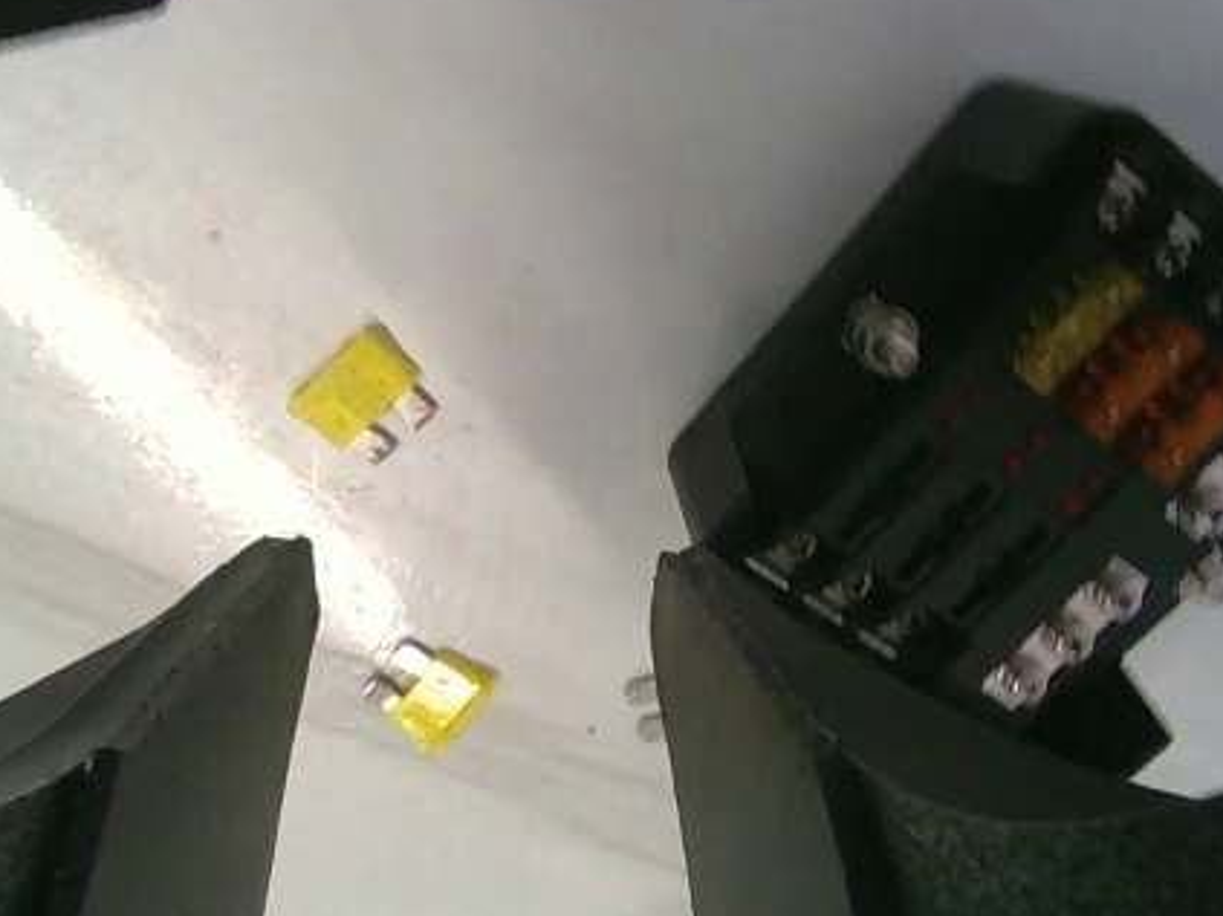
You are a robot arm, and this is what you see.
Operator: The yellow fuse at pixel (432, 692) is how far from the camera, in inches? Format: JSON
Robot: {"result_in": 8.5}
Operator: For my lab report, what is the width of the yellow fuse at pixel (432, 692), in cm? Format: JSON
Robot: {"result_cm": 2.0}
